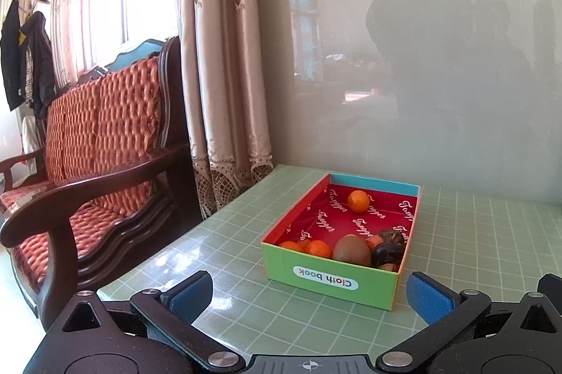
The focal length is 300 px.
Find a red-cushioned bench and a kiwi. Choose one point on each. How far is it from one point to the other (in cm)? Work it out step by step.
Red-cushioned bench: pixel (93, 151), depth ≈ 95.3 cm
Kiwi: pixel (351, 251), depth ≈ 34.6 cm
Gap across the image ≈ 96.6 cm
Depth gap = 95.3 − 34.6 = 60.7 cm
Distance = √(gap across the image² + depth gap²) = √(96.6² + 60.7²) = 114.1 cm
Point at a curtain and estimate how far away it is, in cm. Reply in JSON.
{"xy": [224, 88], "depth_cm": 64.3}
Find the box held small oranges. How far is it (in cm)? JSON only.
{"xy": [358, 201], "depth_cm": 49.5}
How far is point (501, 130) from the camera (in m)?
0.52
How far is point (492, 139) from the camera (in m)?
0.54
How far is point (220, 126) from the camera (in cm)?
66.8
